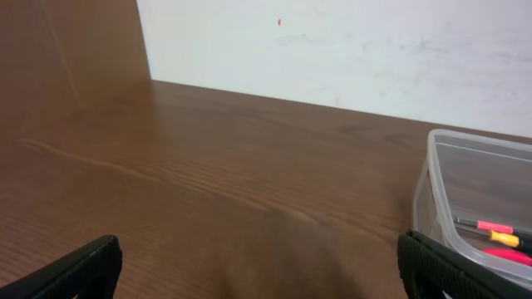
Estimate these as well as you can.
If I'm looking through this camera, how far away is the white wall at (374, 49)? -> 19.8 in
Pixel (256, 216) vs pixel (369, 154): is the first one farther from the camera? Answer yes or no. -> no
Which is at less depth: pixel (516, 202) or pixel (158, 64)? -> pixel (516, 202)
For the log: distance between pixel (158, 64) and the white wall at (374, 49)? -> 19.6 in
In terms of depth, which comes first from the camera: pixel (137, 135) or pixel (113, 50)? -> pixel (137, 135)
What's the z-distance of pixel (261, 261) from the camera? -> 10.6 in
